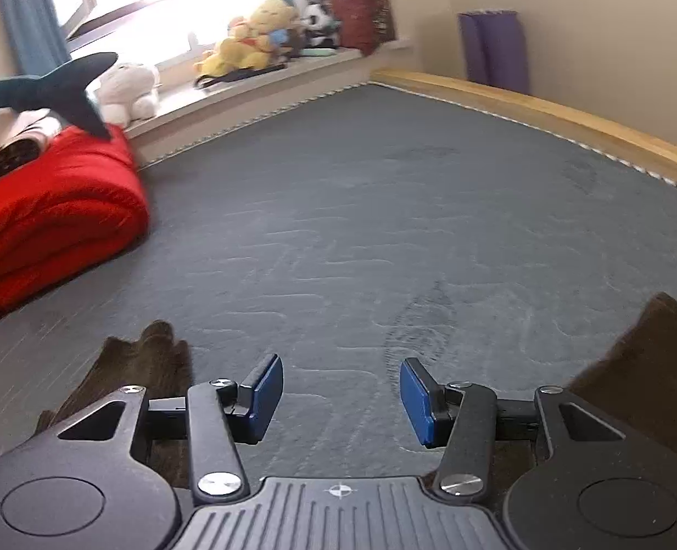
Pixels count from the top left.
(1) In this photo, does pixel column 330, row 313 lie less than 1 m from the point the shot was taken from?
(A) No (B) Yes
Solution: B
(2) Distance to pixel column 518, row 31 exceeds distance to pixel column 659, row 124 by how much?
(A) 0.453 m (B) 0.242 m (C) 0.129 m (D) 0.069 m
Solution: B
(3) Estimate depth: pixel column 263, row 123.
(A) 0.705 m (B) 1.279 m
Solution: B
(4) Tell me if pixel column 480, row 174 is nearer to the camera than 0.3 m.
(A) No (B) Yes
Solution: A
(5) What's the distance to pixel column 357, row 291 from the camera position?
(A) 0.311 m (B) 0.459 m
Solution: B
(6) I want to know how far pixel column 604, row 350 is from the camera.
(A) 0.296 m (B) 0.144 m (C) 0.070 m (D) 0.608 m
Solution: A
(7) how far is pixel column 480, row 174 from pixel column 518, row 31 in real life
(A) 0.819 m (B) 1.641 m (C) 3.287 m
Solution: A
